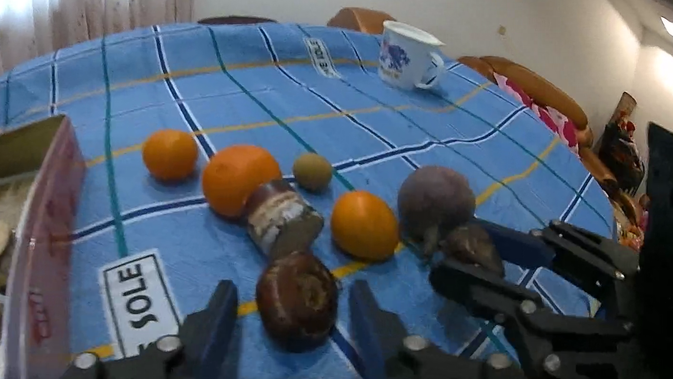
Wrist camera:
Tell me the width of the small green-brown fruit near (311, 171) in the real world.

Approx. 2.7 centimetres

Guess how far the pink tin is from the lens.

Approx. 11.1 centimetres

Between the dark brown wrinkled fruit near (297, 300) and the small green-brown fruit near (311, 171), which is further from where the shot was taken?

The small green-brown fruit

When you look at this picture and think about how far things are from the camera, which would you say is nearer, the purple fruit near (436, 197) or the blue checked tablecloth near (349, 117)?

The purple fruit

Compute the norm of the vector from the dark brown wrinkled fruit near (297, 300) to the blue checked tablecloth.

Approx. 22.8 centimetres

